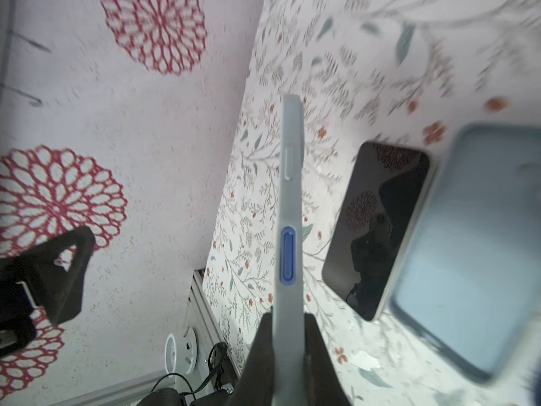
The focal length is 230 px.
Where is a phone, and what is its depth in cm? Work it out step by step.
Position in the image: (392, 170)
Edge pixels: (346, 302), (399, 147)
Apparent size = sqrt((399 - 346)^2 + (302 - 147)^2) = 164 px
True size: about 14.4 cm
Distance from the camera = focal length * true size / apparent size = 230 * 14.4 / 164 = 20.2 cm
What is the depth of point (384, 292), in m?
0.20
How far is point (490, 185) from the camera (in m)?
0.15
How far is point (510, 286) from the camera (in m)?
0.14
